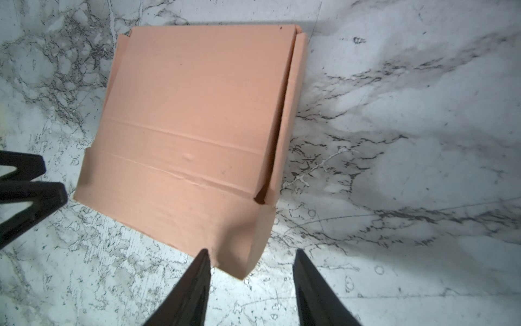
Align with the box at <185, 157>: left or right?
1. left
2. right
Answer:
1
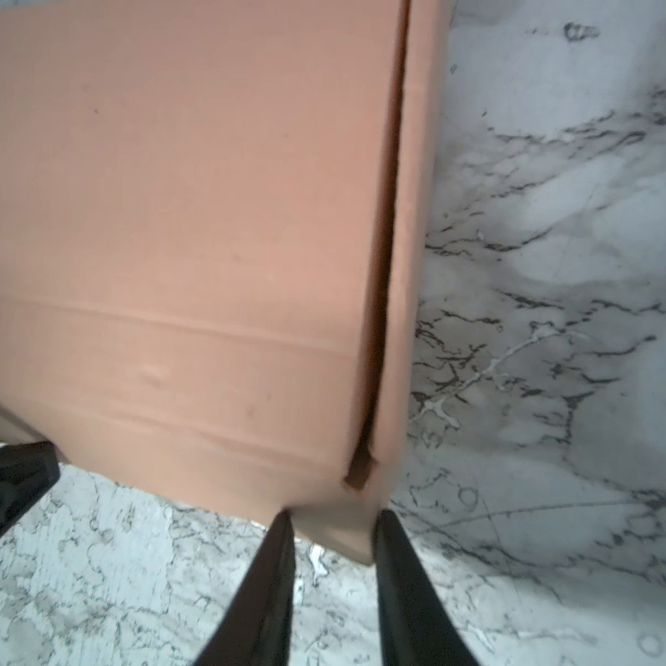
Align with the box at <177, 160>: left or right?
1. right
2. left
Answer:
2
